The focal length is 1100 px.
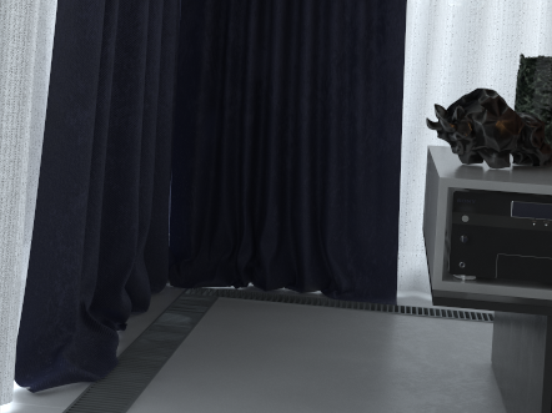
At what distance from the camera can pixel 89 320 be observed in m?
2.59

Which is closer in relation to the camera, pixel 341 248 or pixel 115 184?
pixel 115 184

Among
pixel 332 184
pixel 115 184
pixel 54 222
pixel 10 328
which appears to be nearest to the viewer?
pixel 10 328

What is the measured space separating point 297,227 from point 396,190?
1.02ft

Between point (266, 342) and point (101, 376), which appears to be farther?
point (266, 342)

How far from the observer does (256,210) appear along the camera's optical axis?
3.38 metres

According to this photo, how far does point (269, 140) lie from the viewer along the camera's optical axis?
3.25 m

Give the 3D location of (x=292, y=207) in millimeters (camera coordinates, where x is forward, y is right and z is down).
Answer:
(3332, 50, 1)

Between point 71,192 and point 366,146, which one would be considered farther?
point 366,146

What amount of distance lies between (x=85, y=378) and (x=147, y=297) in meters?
0.65

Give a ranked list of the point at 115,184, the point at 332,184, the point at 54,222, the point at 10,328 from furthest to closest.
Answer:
the point at 332,184, the point at 115,184, the point at 54,222, the point at 10,328

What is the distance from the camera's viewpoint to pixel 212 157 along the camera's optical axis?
337 centimetres

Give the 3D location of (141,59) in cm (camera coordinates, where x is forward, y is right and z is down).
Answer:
(263, -32, -35)

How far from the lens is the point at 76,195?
231cm

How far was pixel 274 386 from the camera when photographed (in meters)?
2.38

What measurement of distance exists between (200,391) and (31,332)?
1.18ft

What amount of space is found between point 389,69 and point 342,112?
0.62 ft

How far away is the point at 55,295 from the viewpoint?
2.31 metres

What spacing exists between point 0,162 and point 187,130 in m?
1.43

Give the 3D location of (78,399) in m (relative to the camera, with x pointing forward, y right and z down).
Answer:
(2.19, -0.38, 0.37)

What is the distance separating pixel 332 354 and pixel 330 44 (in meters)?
1.00

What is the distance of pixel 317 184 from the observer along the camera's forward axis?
11.0 feet

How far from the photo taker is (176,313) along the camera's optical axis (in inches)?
117
